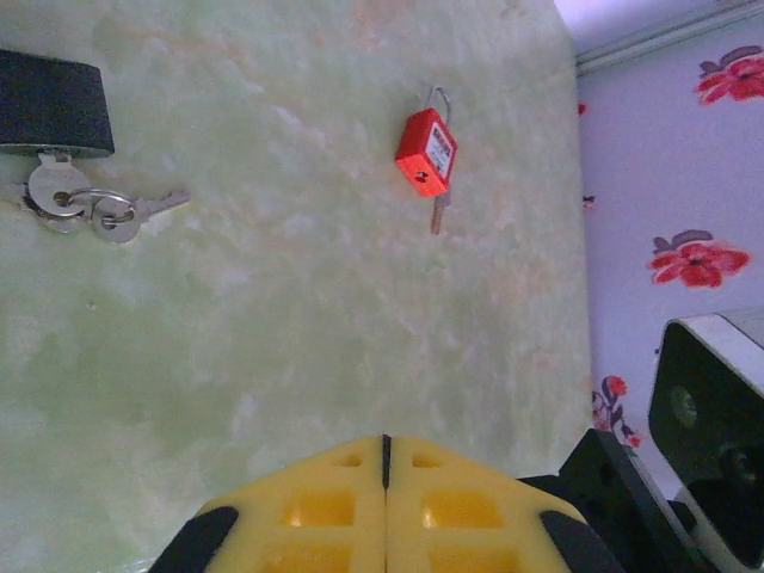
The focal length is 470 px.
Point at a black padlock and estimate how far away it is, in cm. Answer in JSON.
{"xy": [51, 98], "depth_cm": 14.0}
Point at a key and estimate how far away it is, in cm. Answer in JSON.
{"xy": [117, 223], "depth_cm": 16.1}
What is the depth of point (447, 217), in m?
0.36
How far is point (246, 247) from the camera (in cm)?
20.8
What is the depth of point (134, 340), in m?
0.17
